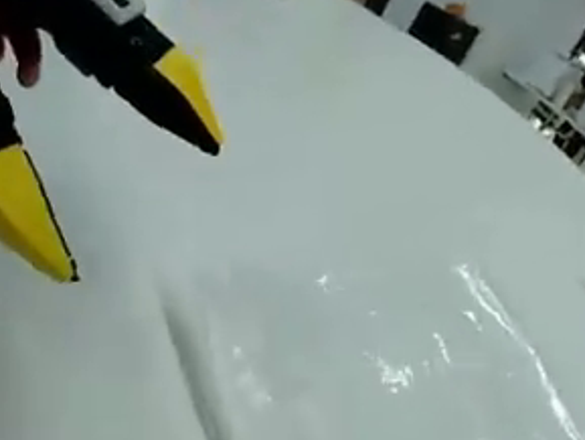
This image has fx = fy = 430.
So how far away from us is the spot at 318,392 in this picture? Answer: 0.190 metres.
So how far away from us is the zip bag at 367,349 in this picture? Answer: 0.222 metres.
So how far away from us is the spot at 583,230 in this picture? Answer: 0.552 metres.
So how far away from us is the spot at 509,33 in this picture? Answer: 1.994 metres.
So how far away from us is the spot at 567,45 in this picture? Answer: 2.020 metres.
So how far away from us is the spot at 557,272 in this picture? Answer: 0.394 metres.
